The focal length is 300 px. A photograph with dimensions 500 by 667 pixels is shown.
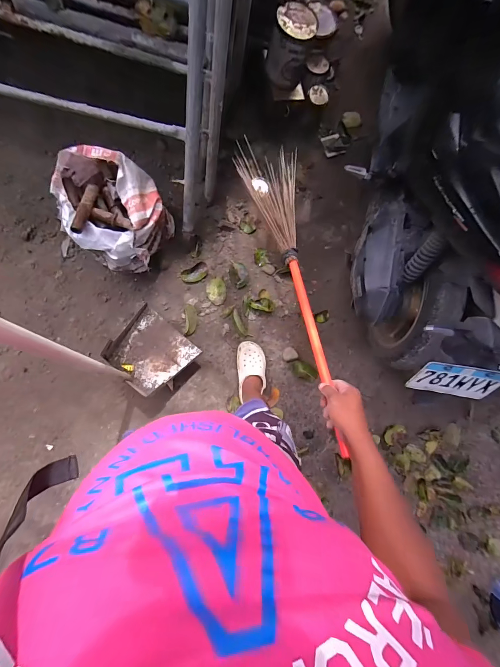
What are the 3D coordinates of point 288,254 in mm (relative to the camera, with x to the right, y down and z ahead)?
(97, -198, 761)

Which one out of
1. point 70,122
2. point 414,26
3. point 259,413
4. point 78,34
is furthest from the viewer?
point 70,122

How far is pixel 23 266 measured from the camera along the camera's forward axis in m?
1.334

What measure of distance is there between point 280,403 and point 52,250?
4.041ft

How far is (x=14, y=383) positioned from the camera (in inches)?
50.72

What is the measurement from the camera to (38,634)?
156 millimetres

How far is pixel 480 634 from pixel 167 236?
244.3cm

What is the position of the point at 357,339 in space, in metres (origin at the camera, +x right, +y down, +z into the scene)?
(0.496, 0.028, 1.385)

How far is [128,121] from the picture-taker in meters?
0.925

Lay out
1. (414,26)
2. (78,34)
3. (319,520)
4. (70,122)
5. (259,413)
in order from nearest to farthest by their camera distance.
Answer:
(319,520), (259,413), (78,34), (414,26), (70,122)

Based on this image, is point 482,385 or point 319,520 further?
point 482,385

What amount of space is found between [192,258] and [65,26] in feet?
2.663

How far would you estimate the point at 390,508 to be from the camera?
422mm

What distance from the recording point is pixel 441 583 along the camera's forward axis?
35.6cm

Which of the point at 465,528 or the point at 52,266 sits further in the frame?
the point at 465,528

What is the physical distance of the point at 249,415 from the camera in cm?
77.1

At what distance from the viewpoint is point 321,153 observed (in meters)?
1.520

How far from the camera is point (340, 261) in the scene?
140.4 cm

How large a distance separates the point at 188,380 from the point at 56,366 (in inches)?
22.16

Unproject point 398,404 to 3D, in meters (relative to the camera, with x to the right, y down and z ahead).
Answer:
(0.692, 0.330, 1.401)

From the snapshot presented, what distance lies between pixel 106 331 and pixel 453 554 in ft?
6.502

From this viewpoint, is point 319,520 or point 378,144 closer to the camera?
point 319,520

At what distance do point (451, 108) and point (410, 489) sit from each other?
1.514 m
